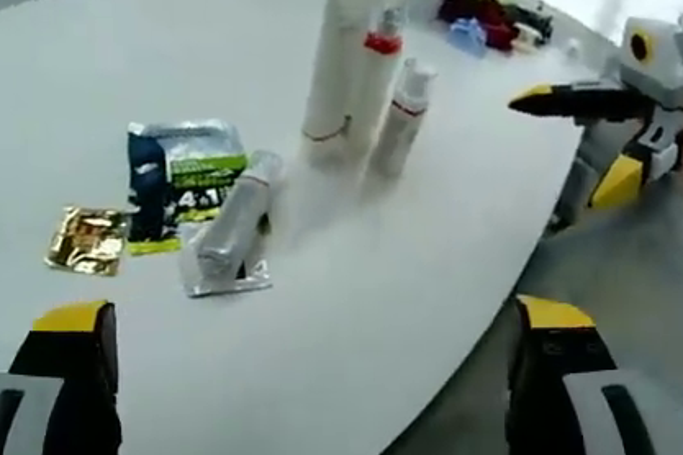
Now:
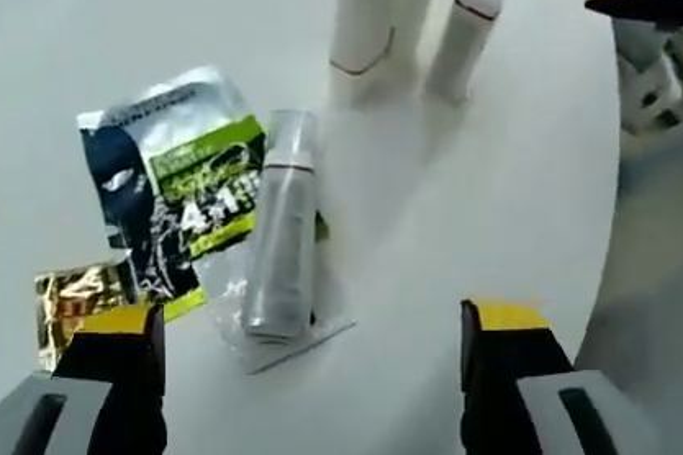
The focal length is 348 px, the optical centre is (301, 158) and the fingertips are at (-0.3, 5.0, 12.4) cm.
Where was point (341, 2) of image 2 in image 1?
[311, 91]
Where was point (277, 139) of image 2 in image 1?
[253, 165]
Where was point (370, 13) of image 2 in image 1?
[329, 101]
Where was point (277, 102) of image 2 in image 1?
[261, 146]
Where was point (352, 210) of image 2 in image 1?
[293, 225]
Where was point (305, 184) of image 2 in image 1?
[261, 190]
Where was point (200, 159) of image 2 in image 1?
[203, 170]
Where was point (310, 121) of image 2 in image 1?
[276, 162]
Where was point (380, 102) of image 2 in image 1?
[339, 168]
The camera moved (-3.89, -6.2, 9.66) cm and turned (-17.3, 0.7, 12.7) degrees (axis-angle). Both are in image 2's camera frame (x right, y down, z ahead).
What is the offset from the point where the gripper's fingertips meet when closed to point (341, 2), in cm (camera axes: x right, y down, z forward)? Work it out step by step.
Match in image 1: (311, 91)
Lens distortion: small
Without the rotation = (311, 91) rotated by (17.3, -0.7, -12.7) degrees = (278, -28)
Disparity in x = 278 - 341 = -63 px
Pixels from centre = 278 - 301 = -23 px
Depth = (focal length * move right - pixels from centre * move ahead) / disparity = (348 * (-3.89) - (-23) * 9.66) / (-63) = (-1353.72 - (-222.18)) / (-63) = -1131.54 / (-63) = 18.0 cm
Right of the camera: about 2.2 cm
Down from the camera: about -8.7 cm
From the fingertips = (right, down, depth) - fingertips = (2.2, -8.7, 18.0) - (-0.3, 5.0, 12.4) = (2.5, -13.7, 5.6) cm
Between the fingers? no
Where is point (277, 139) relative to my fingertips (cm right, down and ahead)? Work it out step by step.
Match in image 1: (253, 165)
Lens distortion: small
Without the rotation = (253, 165) rotated by (17.3, -0.7, -12.7) degrees = (238, 70)
Disparity in y = 70 - 139 = -69 px
Pixels from centre = 70 - 158 = -88 px
Depth = (focal length * move down - pixels from centre * move ahead) / disparity = (348 * (-6.2) - (-88) * 9.66) / (-69) = (-2157.6 - (-850.08)) / (-69) = -1307.52 / (-69) = 18.9 cm
Right of the camera = (x - centre x) * depth / focal length = (277 - 301) * 18.9 / 348 = -1.3 cm
Down from the camera = (y - centre y) * depth / focal length = (139 - 158) * 18.9 / 348 = -1.0 cm
From the fingertips = (right, down, depth) - fingertips = (-1.3, -1.0, 18.9) - (-0.3, 5.0, 12.4) = (-1.0, -6.0, 6.5) cm
Between the fingers? no
